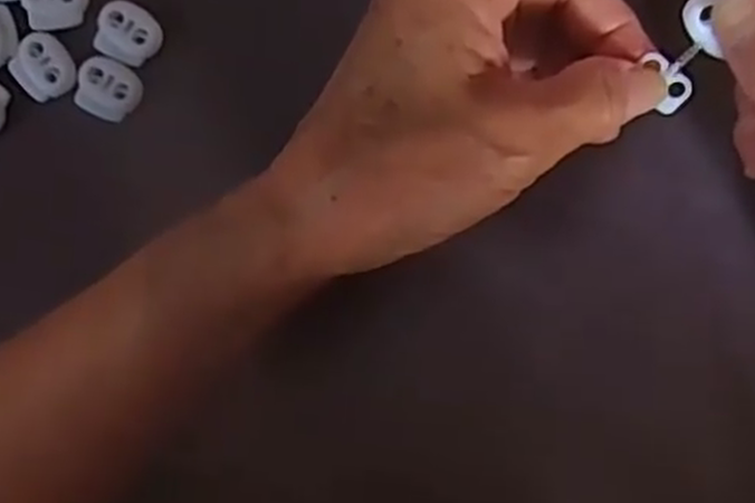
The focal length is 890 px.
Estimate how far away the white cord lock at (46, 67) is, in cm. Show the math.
Opposite edges: (22, 39), (66, 94)
Actual span ~ 2.4 cm
Span in pixels = sqrt((66 - 22)**2 + (94 - 39)**2) = 70 px
Distance from the camera = focal length * actual span / span in pixels = 890 * 2.4 / 70 = 30.5 cm
